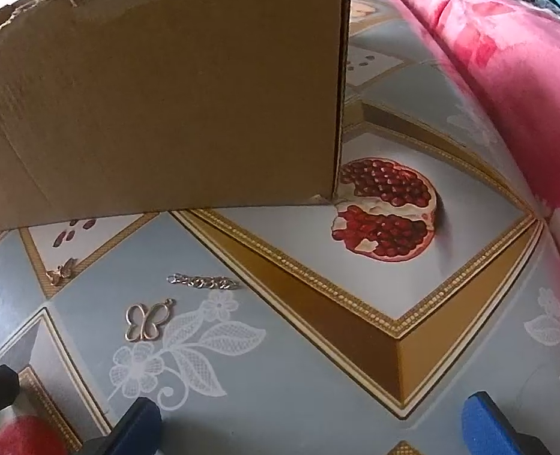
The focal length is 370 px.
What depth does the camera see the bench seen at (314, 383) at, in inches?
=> It's about 4.4 inches away.
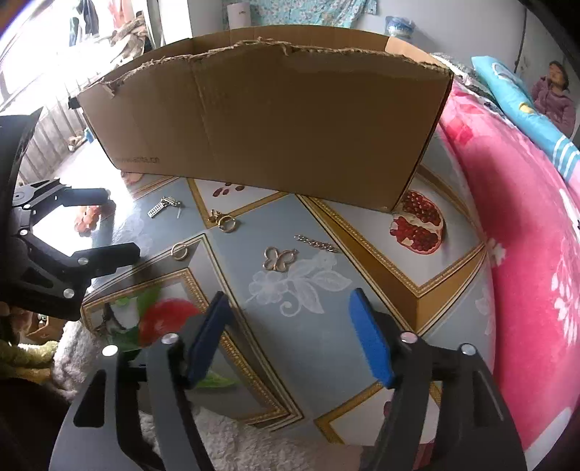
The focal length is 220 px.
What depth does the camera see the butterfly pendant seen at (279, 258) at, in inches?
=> It's about 5.5 inches away.
